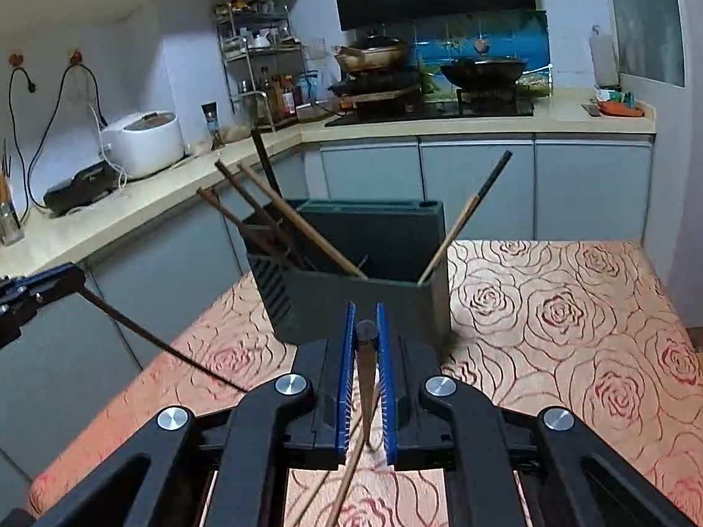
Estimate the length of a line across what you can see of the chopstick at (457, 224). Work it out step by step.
Actual size ≈ 14.7 cm
Endpoints: (417, 284), (509, 150)
Size in pixels = sqrt((509 - 417)^2 + (284 - 150)^2) = 163 px
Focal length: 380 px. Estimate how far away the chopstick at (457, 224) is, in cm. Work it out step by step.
Depth = focal length * actual size / size in pixels = 380 * 14.7 / 163 = 34.3 cm
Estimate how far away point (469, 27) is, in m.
1.435
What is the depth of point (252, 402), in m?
0.071
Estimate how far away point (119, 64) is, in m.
1.220
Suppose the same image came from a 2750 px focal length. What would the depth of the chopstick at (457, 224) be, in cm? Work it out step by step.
Depth = focal length * actual size / size in pixels = 2750 * 14.7 / 163 = 248.0 cm
